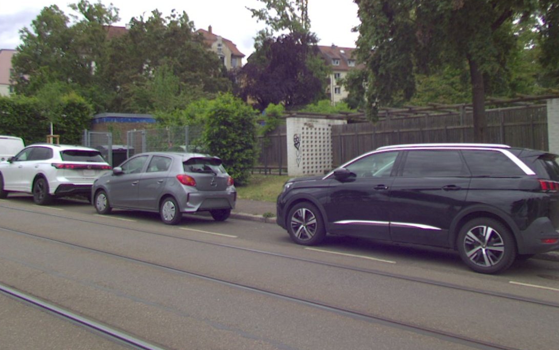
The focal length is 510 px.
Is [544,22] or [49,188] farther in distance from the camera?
[49,188]

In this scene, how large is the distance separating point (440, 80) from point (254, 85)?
1345 inches

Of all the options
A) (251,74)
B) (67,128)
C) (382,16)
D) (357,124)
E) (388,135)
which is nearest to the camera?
(382,16)

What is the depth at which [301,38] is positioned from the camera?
62.3 m

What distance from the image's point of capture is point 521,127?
15.7 m

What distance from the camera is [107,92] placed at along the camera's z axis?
54941 millimetres

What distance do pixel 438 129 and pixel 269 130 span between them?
6737 mm

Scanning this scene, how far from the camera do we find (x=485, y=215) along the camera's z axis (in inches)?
265

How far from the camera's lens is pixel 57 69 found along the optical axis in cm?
5790

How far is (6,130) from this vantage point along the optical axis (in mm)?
25391

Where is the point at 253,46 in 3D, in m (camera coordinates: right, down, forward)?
(-4.04, -19.22, 76.99)

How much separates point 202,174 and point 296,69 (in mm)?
56208

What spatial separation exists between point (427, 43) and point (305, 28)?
6163 centimetres

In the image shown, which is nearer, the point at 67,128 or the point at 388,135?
the point at 388,135

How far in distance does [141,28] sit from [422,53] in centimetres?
3870

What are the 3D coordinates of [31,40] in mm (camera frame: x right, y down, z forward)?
(-28688, -15065, 57901)

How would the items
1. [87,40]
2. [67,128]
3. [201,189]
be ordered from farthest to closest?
1. [87,40]
2. [67,128]
3. [201,189]

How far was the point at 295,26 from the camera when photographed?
222 feet

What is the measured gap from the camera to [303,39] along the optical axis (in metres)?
61.6

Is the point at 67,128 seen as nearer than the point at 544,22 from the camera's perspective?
No

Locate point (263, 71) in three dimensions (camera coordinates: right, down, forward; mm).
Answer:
(-1911, -12193, 60871)

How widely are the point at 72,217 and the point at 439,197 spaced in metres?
7.92

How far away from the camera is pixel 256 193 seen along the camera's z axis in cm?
1545
